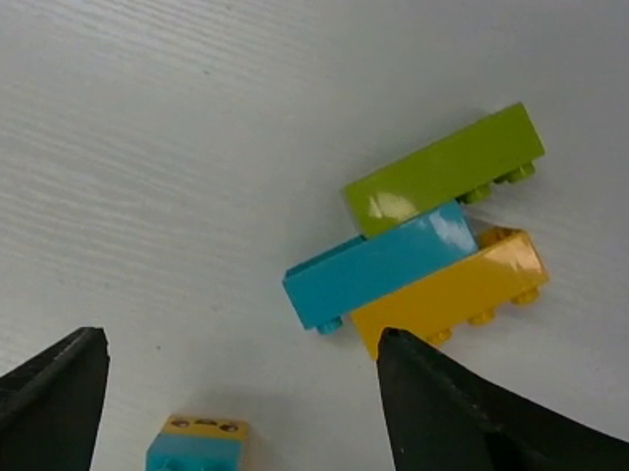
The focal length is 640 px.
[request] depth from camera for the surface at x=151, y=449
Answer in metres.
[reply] 0.215 metres or so.
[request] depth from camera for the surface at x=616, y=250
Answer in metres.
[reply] 0.246 metres or so.
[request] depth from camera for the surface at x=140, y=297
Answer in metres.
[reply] 0.246 metres or so.
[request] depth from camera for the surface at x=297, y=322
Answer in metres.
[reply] 0.247 metres or so.
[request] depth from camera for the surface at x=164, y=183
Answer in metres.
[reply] 0.243 metres or so.
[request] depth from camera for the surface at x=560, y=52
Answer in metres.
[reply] 0.242 metres or so.
